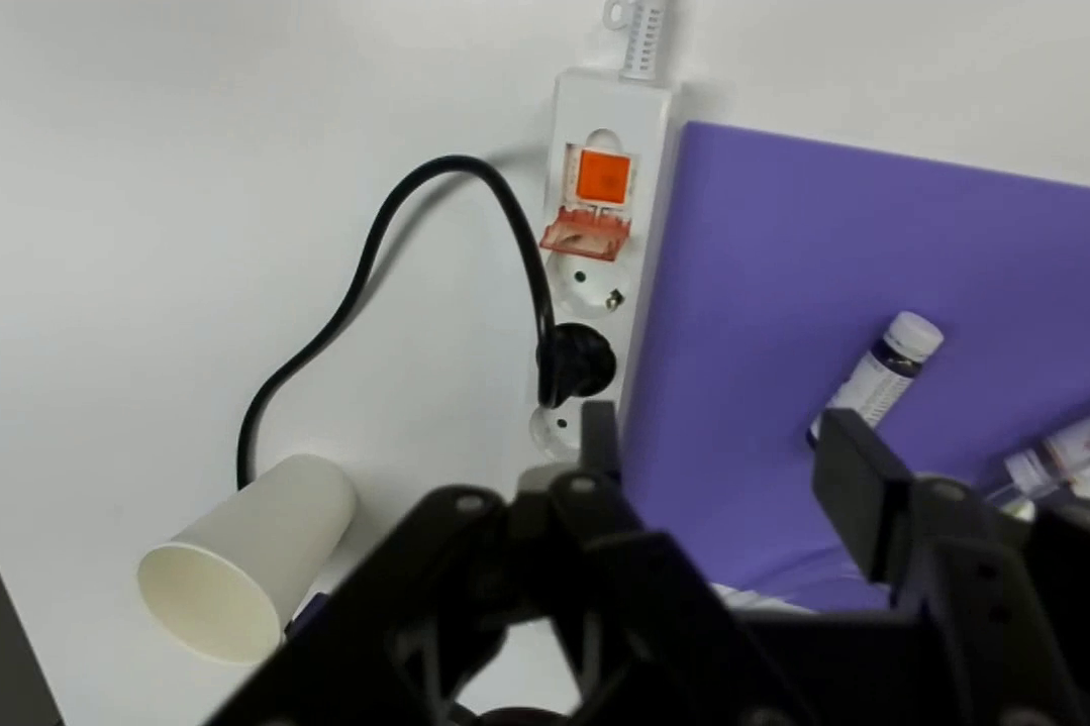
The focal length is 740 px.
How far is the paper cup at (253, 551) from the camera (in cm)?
42.1
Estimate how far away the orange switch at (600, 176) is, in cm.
31.7
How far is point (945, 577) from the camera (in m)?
0.10
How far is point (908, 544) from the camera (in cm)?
12.0
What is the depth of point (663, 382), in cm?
39.6
